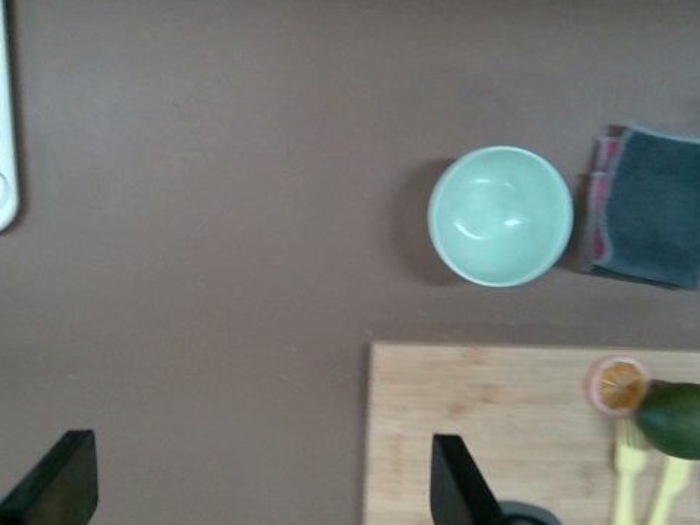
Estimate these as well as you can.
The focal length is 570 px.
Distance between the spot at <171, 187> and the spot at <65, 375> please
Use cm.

21.4 cm

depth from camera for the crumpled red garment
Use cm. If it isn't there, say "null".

null

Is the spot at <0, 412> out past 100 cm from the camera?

no

